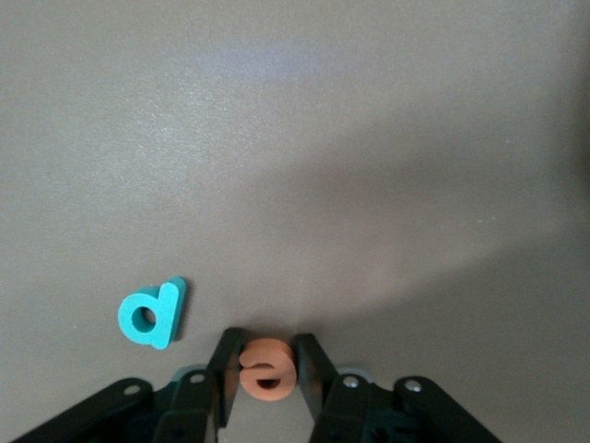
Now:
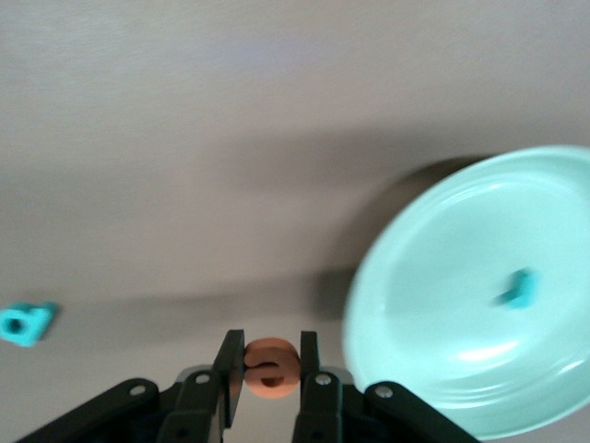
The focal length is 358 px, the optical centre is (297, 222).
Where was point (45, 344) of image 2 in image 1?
[186, 346]
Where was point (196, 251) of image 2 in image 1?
[359, 131]
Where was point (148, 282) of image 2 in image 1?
[301, 207]
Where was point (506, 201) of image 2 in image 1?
out of view
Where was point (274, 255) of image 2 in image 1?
[484, 96]
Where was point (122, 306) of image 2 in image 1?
[272, 258]
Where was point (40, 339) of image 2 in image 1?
[178, 339]
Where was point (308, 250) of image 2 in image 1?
[542, 67]
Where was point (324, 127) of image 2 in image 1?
out of view
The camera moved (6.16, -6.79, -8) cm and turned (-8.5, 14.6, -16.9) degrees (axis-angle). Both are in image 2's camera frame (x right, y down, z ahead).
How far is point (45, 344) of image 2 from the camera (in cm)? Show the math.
In image 1: (186, 346)
Lens distortion: small
Without the rotation = (186, 346) rotated by (8.5, -14.6, 16.9) degrees = (54, 247)
Disparity in y = 247 − 344 = -97 px
Pixels from centre = 247 − 222 = 25 px
Depth = (focal length × move down − pixels from centre × move ahead) ÷ disparity = (358 × (-6.79) − 25 × (-8)) ÷ (-97) = (-2430.82 − (-200)) ÷ (-97) = -2230.82 ÷ (-97) = 23.0 cm
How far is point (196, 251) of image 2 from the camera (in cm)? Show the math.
In image 1: (359, 131)
Lens distortion: small
Without the rotation = (359, 131) rotated by (8.5, -14.6, 16.9) degrees = (301, 84)
Disparity in y = 84 − 251 = -167 px
Pixels from centre = 84 − 222 = -138 px
Depth = (focal length × move down − pixels from centre × move ahead) ÷ disparity = (358 × (-6.79) − (-138) × (-8)) ÷ (-167) = (-2430.82 − 1104) ÷ (-167) = -3534.82 ÷ (-167) = 21.2 cm
